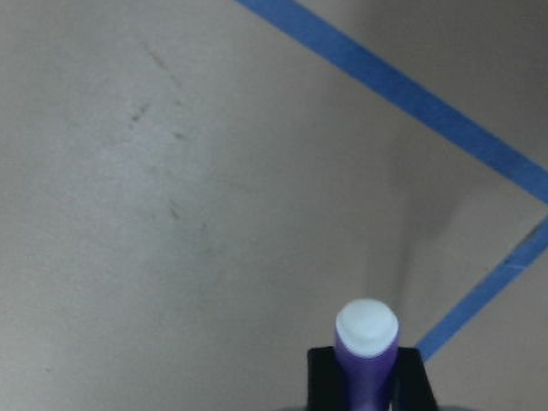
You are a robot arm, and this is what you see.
### Along the viewing direction, how far away is the spot at pixel 203,399?
That's 0.263 m.

### Can you tell if the spot at pixel 546,57 is closer to the camera than the spot at pixel 536,229? True or false?
True

### What's the length of the vector from the spot at pixel 536,229 to the spot at pixel 504,139?
approx 0.041 m

### The spot at pixel 203,399 is how far from the spot at pixel 61,139?
Roughly 0.134 m.

### the depth at the spot at pixel 61,139?
It's about 0.199 m away.

### Judging by depth only, is the spot at pixel 93,298 nearer to the viewer than the spot at pixel 504,139? True or false?
False

### In this picture, how far from the camera is the spot at pixel 522,262?
The depth is 0.214 m.

